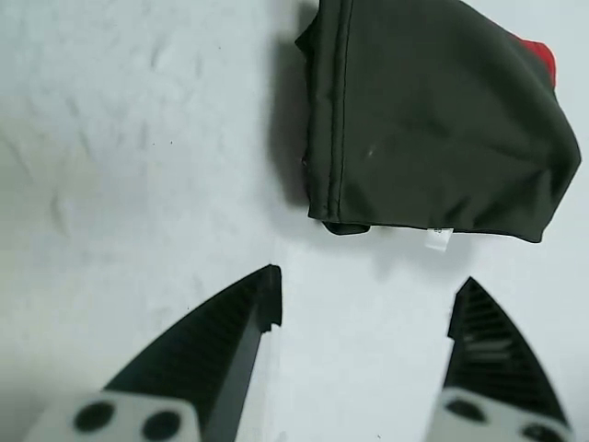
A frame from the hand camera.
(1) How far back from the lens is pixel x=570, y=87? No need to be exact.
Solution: Maybe 33 centimetres.
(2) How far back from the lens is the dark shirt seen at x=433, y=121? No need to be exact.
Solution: Maybe 25 centimetres.
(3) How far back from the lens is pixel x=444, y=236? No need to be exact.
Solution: Maybe 25 centimetres.
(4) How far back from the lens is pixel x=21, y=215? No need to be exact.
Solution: Maybe 23 centimetres.
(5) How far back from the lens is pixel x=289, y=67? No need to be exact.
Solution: Maybe 27 centimetres.
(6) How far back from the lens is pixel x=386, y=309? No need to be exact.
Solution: Maybe 28 centimetres.
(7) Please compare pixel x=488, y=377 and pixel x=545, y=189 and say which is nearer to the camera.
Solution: That's pixel x=488, y=377.
